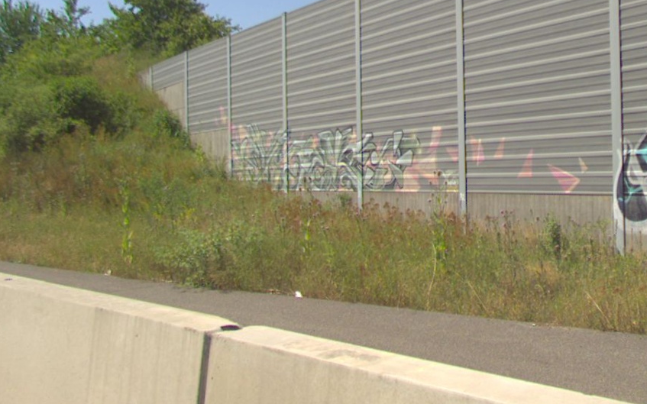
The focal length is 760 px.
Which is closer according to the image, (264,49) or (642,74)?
(642,74)

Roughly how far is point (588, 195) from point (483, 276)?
4.33m

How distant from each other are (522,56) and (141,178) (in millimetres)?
13308

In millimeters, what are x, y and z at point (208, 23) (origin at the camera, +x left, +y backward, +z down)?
(5984, -41690, -9298)

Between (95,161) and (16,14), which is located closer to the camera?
(95,161)

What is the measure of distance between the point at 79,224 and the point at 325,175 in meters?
5.98

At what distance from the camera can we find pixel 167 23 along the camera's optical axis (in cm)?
4214

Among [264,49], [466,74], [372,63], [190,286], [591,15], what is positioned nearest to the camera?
[190,286]

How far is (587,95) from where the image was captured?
12.3 m

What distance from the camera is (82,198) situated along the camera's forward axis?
22.3 m

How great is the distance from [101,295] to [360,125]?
373 inches

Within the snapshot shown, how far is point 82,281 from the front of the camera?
12.1 m

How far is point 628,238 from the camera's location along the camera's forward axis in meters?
11.7

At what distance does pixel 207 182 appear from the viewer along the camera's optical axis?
76.9 ft

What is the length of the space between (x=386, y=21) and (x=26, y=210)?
37.0ft

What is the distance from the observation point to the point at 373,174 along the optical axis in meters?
18.4

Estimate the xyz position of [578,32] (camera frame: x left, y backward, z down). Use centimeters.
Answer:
(-435, -1247, -282)

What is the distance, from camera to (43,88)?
29.2m

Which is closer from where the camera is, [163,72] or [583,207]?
[583,207]

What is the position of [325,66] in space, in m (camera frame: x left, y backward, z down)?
(-0.10, -20.13, -3.49)

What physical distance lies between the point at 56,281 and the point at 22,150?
1597cm

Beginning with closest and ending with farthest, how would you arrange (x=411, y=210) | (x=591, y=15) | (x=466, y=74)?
(x=591, y=15)
(x=466, y=74)
(x=411, y=210)

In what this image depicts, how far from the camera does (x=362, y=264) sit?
9.80 metres
